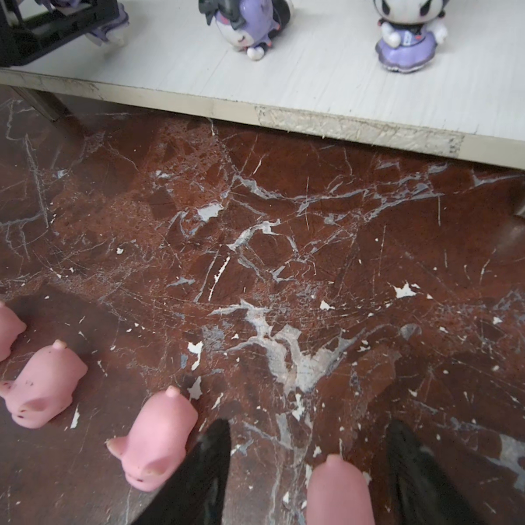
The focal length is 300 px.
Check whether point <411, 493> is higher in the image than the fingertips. No.
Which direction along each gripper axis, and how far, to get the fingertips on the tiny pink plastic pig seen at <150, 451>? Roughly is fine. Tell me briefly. Go 77 mm left, 61 mm down and 35 mm forward.
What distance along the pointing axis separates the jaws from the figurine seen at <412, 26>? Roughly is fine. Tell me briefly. The figurine seen at <412, 26>: 114 mm.
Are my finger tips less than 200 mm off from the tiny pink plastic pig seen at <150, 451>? Yes.
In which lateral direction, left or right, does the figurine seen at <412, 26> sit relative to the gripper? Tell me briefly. I'm going with right.
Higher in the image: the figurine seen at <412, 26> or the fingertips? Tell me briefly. In the image, the figurine seen at <412, 26> appears higher than the fingertips.
